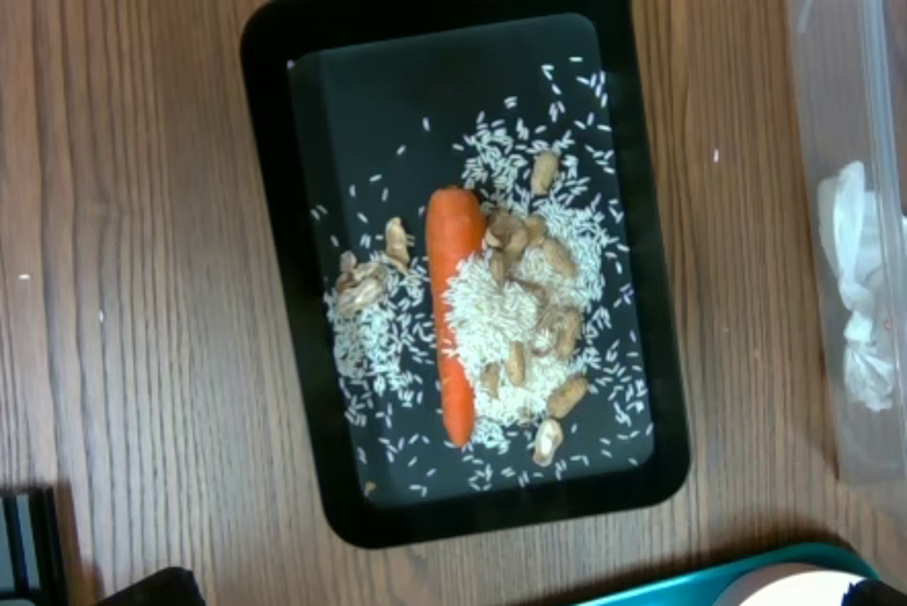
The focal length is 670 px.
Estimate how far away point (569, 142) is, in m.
0.355
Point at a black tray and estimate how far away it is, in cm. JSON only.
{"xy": [341, 103], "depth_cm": 35.2}
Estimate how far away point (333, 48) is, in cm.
34.9
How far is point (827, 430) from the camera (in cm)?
37.9
